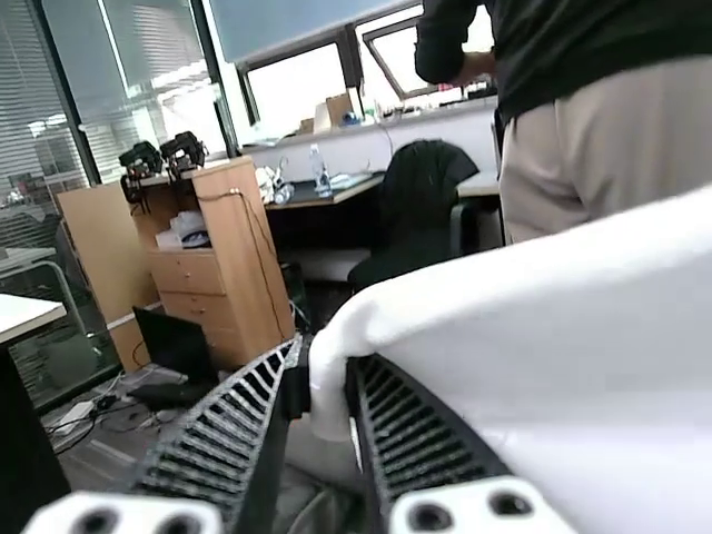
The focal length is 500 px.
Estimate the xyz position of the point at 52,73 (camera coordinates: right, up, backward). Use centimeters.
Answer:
(-126.4, 81.9, -221.2)

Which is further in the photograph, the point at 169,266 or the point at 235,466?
the point at 169,266

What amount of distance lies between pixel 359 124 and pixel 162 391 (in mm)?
1220

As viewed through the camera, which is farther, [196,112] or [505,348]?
[196,112]

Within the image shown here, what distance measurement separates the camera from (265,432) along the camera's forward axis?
9.6 centimetres

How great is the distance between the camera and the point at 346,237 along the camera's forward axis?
2.016 meters

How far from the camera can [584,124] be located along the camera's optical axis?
1.691 ft

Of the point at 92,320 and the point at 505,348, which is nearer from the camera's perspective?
the point at 505,348

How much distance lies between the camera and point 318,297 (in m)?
2.118

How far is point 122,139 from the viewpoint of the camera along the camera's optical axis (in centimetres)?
244.1

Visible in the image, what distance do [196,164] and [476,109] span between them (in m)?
0.930

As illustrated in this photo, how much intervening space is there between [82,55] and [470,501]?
2736 millimetres

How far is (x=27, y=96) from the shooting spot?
213.7cm

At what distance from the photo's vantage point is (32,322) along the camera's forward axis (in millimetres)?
984

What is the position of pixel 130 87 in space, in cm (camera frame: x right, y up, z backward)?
(-103.1, 84.8, -247.0)

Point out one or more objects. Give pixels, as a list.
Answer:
- white shirt (534, 367)

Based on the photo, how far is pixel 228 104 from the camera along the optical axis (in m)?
2.596

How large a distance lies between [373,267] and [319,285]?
26.06 inches
